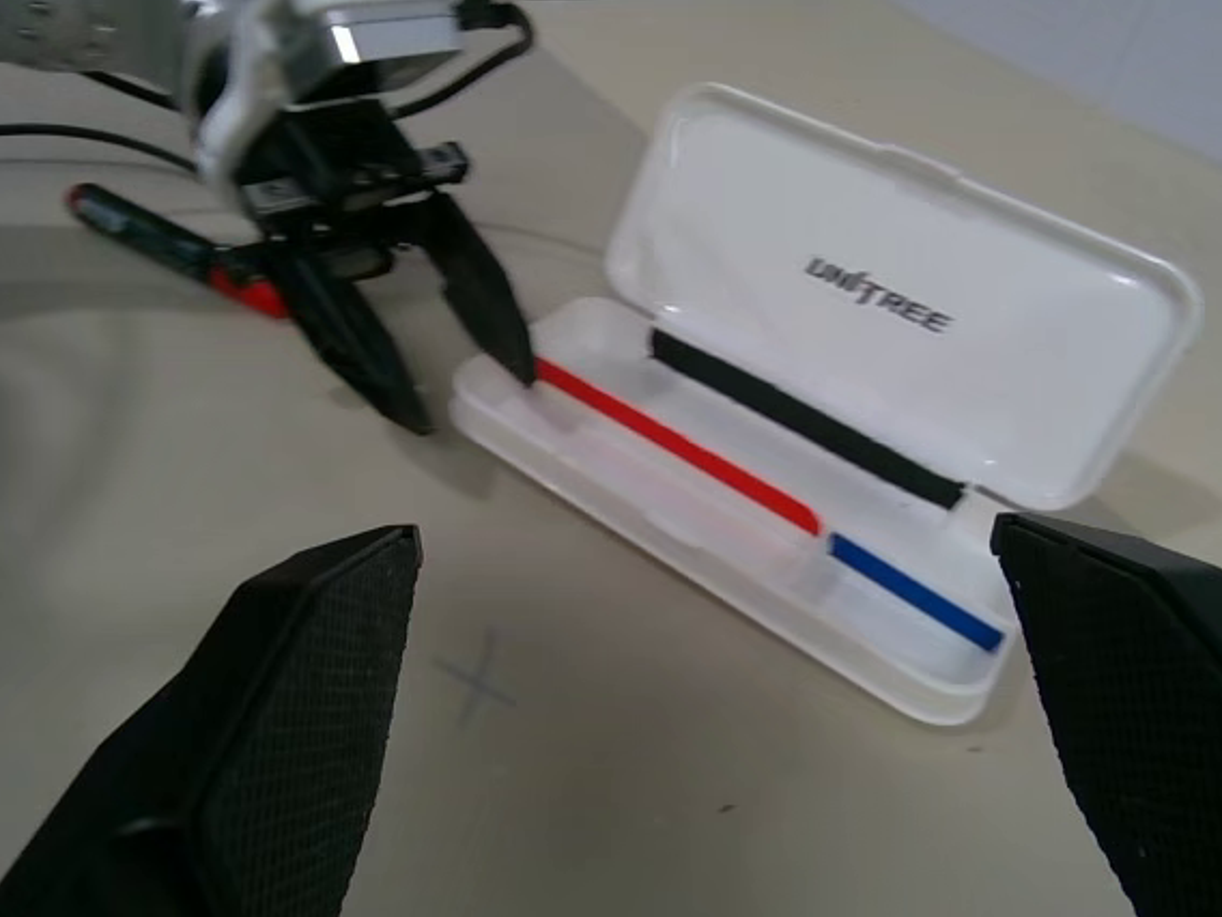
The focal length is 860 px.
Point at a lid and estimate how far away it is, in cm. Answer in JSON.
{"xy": [971, 328], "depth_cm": 30.1}
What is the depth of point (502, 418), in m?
0.296
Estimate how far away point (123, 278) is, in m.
0.351
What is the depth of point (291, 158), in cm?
25.8
